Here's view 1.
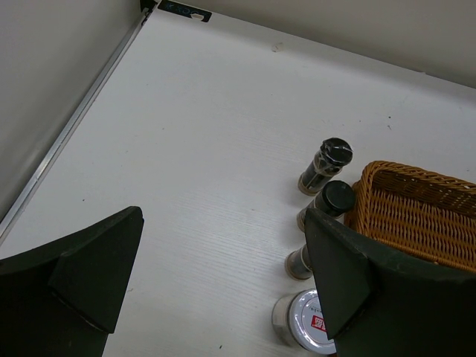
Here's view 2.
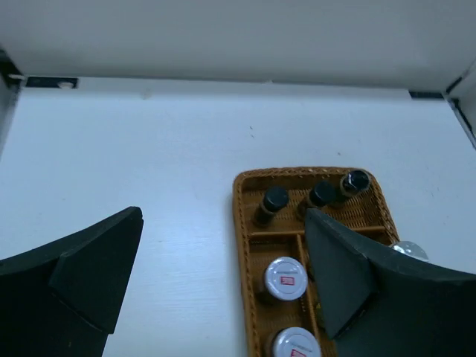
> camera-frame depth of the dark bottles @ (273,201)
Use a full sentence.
Seen from the camera, the dark bottles @ (273,201) lie at a depth of 0.473 meters.
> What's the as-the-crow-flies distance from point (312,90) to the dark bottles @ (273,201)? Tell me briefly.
Straight-line distance, point (312,90) to the dark bottles @ (273,201): 0.410 meters.
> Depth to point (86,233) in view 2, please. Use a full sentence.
From the lens, point (86,233) in view 2 is about 0.104 meters away.
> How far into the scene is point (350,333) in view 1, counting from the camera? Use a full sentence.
Point (350,333) in view 1 appears at a camera distance of 0.091 meters.
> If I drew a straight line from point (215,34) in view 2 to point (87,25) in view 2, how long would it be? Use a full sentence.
The Euclidean distance from point (215,34) in view 2 to point (87,25) in view 2 measures 0.262 meters.
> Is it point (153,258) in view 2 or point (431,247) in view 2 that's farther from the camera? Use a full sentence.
Checking point (153,258) in view 2 against point (431,247) in view 2, the farther from the camera turns out to be point (431,247) in view 2.
